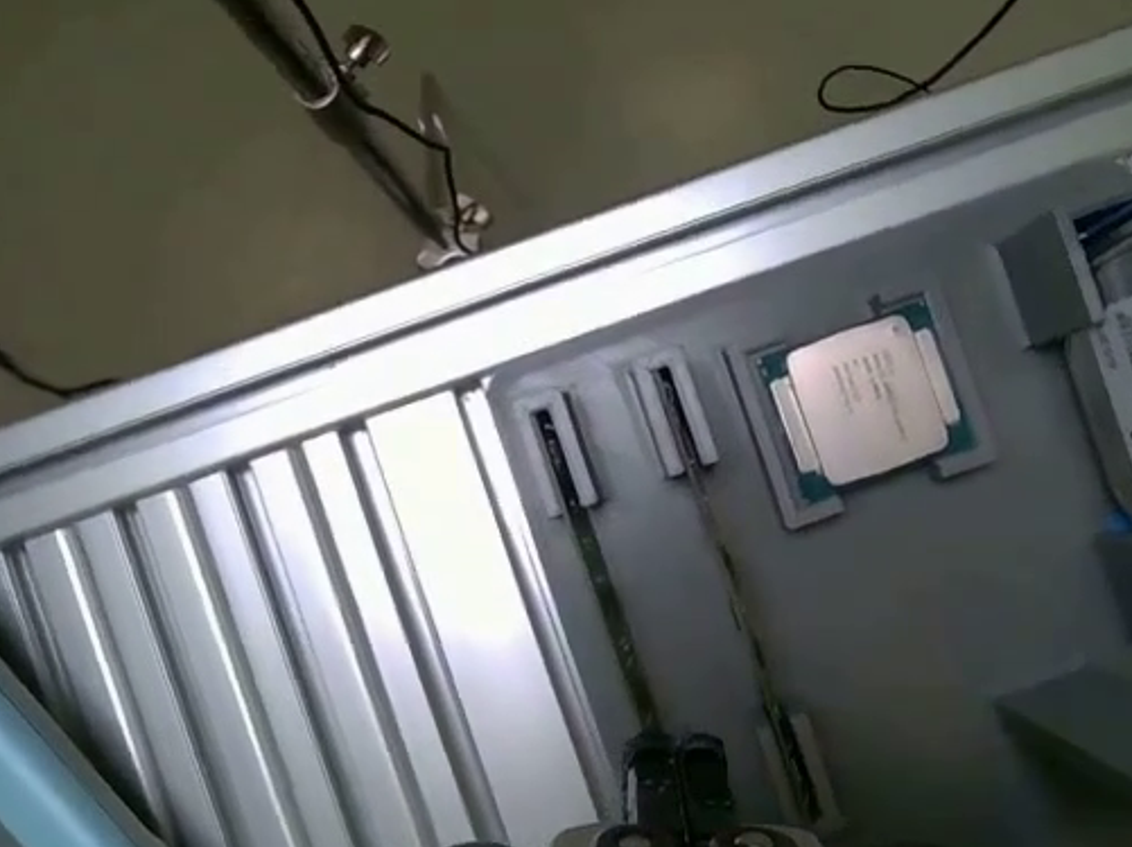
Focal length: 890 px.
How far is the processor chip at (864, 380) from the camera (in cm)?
25.4
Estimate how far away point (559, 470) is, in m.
0.25
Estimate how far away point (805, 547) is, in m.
0.27
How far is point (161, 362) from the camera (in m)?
1.18
